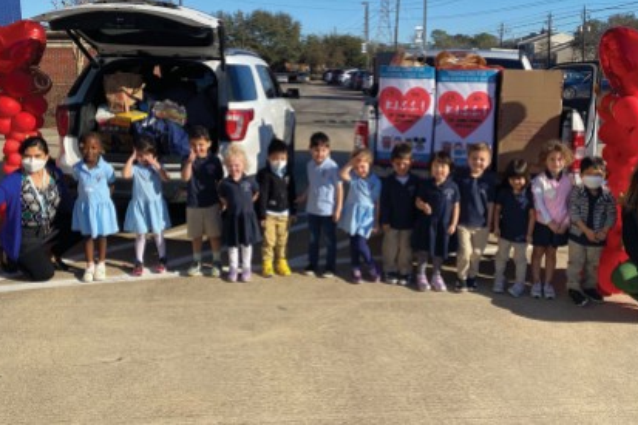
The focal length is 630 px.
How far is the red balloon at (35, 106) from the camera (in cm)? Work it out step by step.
Opposite edges: (22, 105), (47, 105)
True size: about 23.3 cm
Apparent size = 47 - 22 = 25 px
Distance from the camera = focal length * true size / apparent size = 630 * 23.3 / 25 = 587.2 cm
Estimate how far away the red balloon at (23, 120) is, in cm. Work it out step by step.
Opposite edges: (11, 121), (36, 121)
True size: about 22.9 cm
Apparent size = 36 - 11 = 25 px
Distance from the camera = focal length * true size / apparent size = 630 * 22.9 / 25 = 577.1 cm
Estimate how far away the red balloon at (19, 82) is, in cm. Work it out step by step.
Opposite edges: (0, 84), (32, 84)
True size: about 28.8 cm
Apparent size = 32 - 0 = 32 px
Distance from the camera = focal length * true size / apparent size = 630 * 28.8 / 32 = 567.0 cm
